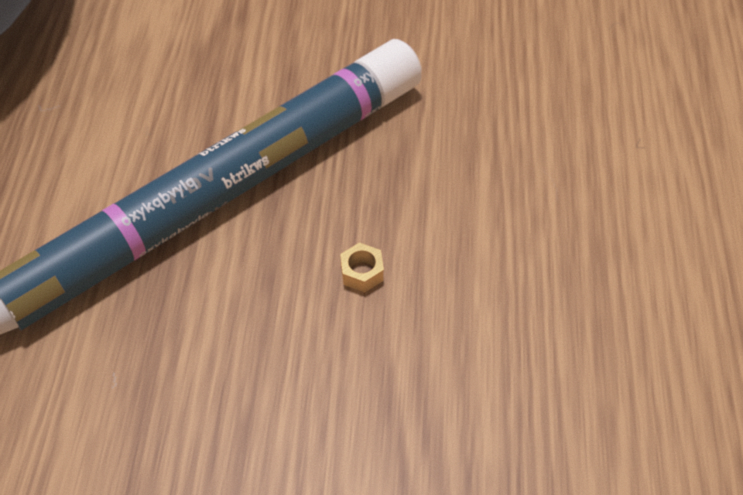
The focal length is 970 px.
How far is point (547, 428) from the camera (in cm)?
20.9
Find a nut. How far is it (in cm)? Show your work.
Location: (358, 257)
Opposite edges: (359, 243), (365, 291)
Apparent span = √((365 − 359)² + (291 − 243)²) = 48 px
Actual span ≈ 1.2 cm
Depth = focal length × actual span / apparent span = 970 × 1.2 / 48 = 24.2 cm
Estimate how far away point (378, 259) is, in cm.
22.8
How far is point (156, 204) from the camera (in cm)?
22.7
